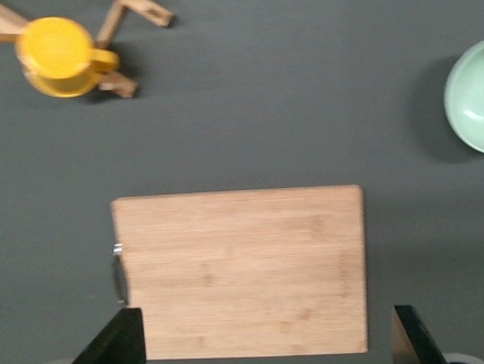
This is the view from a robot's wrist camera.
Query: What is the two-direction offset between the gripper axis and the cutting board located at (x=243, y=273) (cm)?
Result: left 6.3 cm, down 11.1 cm
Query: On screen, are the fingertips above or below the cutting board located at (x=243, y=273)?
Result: below
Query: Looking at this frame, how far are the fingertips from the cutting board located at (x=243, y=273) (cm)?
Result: 42.9 cm
